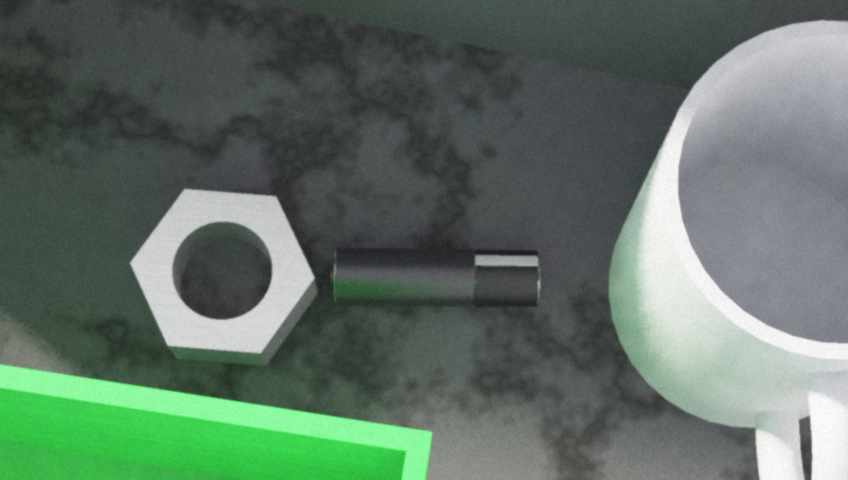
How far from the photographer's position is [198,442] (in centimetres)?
43.8

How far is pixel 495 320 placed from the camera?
52.0 cm

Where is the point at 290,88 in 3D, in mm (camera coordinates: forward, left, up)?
(532, 34, 39)

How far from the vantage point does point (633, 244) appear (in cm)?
46.7

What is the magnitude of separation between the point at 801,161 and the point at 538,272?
0.233 feet

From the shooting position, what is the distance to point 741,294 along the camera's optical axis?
1.700 feet

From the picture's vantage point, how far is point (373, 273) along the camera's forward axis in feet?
1.67

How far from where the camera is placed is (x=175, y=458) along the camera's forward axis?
0.48 metres

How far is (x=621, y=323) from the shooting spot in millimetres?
509

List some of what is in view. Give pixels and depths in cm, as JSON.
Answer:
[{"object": "nut", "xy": [203, 228], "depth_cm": 50.7}]

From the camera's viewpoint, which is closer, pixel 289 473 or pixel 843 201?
pixel 289 473

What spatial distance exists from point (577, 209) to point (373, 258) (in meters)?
0.06

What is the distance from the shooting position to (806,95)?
465 millimetres

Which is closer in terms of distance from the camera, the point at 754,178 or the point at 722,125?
the point at 722,125

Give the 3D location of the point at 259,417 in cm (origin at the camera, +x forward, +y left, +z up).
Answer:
(39.4, 3.1, -3.4)

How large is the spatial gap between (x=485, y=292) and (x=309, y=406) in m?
0.05

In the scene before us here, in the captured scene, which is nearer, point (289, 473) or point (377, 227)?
point (289, 473)

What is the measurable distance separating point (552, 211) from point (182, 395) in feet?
0.52
